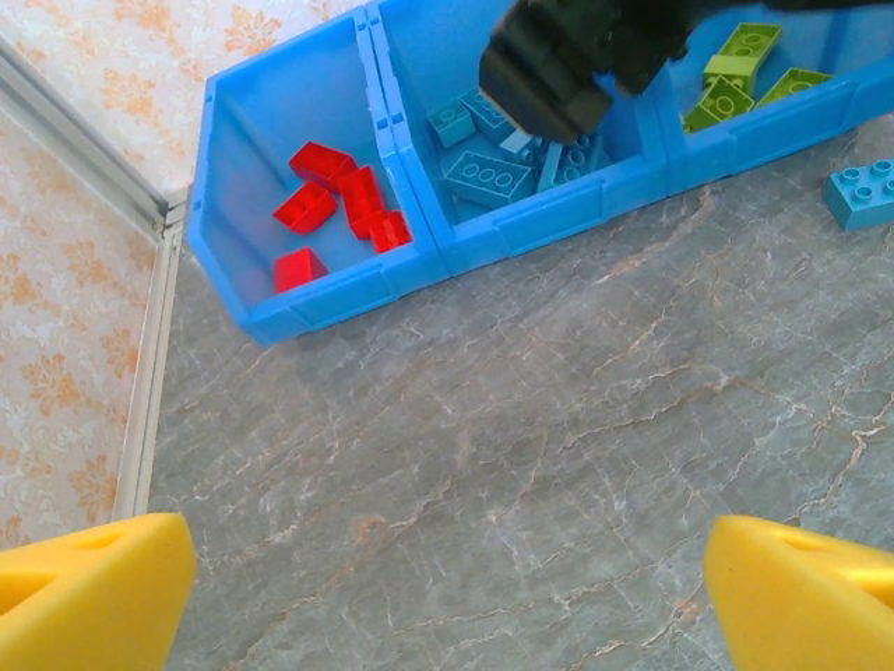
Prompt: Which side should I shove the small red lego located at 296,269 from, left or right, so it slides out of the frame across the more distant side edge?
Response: Left

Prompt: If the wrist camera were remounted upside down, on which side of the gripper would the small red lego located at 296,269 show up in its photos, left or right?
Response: Right

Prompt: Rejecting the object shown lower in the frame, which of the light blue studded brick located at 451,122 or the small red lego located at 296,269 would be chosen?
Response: The light blue studded brick

